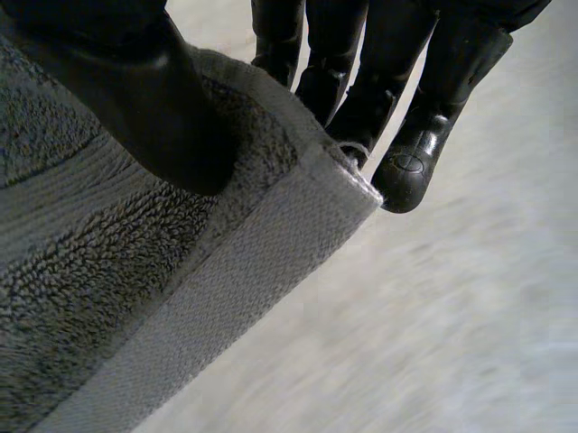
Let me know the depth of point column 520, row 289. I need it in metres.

0.537 meters

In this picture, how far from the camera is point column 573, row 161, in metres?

0.582 meters

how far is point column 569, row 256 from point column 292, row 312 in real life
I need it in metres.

0.440 meters

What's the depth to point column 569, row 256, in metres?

0.548 meters

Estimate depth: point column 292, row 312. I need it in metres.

0.529 meters

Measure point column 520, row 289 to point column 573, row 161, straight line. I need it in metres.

0.236 meters

